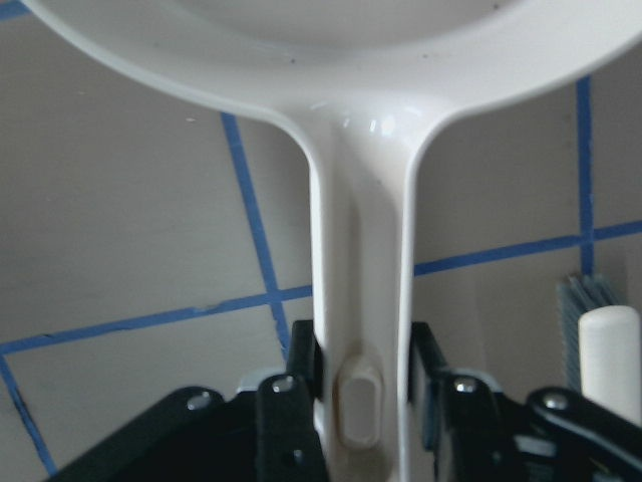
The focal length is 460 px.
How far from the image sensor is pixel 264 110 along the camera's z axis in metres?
0.141

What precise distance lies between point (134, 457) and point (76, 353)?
1.071 feet

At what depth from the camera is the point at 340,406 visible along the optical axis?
0.502ft

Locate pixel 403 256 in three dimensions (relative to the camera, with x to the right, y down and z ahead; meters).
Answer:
(0.025, 0.005, 0.146)

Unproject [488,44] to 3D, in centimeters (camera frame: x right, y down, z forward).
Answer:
(5.9, -7.0, 16.7)

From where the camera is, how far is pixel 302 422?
0.093 m

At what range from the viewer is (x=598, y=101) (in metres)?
0.317

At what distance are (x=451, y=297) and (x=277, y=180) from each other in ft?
0.518

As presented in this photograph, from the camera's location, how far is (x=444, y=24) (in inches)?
7.11

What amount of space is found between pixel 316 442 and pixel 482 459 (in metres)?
0.030

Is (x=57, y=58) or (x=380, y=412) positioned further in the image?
(x=57, y=58)

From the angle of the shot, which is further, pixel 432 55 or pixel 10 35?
pixel 10 35

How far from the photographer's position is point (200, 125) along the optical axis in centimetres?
32.1

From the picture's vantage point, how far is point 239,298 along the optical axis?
35.2cm

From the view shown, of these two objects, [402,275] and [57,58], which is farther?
[57,58]

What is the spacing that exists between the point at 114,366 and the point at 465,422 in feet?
1.120

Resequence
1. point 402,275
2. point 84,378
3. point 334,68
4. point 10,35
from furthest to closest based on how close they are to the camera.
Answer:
point 84,378 > point 10,35 > point 334,68 > point 402,275

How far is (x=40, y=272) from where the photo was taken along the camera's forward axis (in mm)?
348

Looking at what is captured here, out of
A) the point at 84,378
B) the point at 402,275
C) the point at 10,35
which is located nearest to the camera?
the point at 402,275

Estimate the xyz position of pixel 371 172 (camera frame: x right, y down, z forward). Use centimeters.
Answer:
(1.5, -2.2, 15.0)

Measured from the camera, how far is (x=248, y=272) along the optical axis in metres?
0.347

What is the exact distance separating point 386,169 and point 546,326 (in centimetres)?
27.2

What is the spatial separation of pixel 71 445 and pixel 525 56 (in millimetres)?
432
